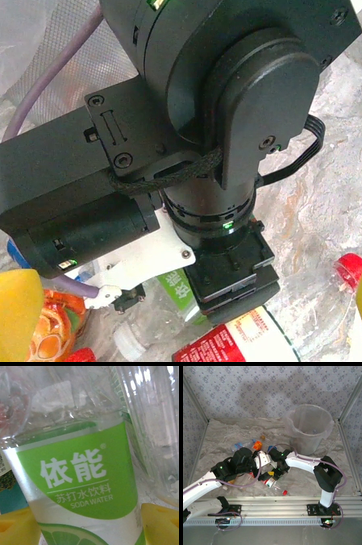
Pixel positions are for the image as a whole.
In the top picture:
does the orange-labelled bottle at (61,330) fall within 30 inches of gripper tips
Yes.
